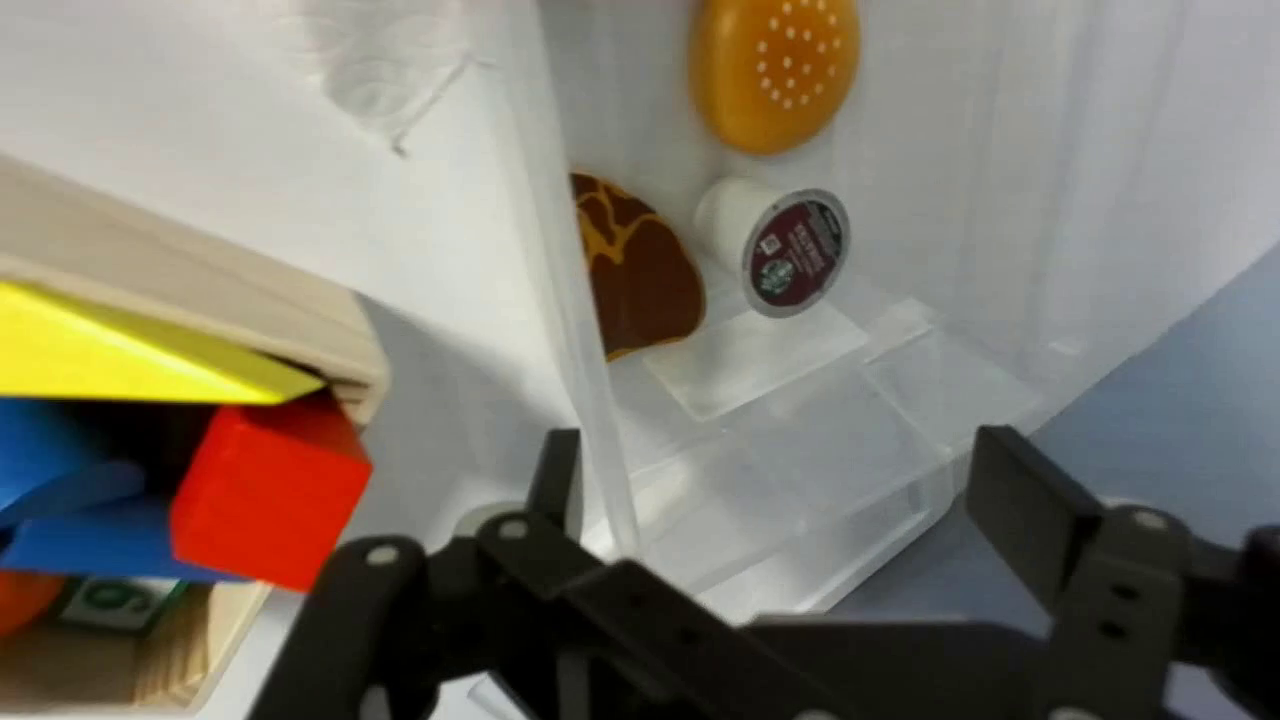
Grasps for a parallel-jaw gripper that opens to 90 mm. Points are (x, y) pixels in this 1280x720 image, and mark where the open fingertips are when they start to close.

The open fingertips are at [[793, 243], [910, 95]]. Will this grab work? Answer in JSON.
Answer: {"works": false, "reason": "finger_hits_object"}

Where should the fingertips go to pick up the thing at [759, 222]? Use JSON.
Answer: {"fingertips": [[702, 303], [803, 147]]}

